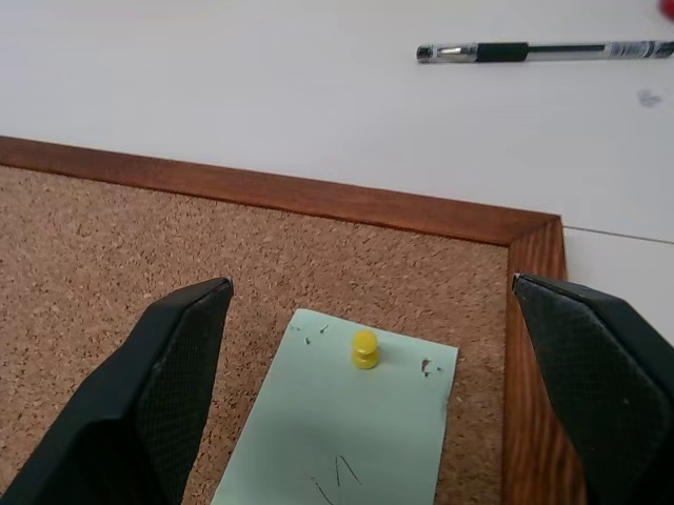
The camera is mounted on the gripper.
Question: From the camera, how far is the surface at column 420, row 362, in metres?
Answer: 0.118

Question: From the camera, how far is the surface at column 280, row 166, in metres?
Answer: 0.193

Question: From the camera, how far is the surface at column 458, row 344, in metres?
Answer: 0.121

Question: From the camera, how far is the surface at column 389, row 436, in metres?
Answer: 0.106

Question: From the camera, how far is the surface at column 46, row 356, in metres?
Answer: 0.126

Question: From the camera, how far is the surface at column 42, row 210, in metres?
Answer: 0.168

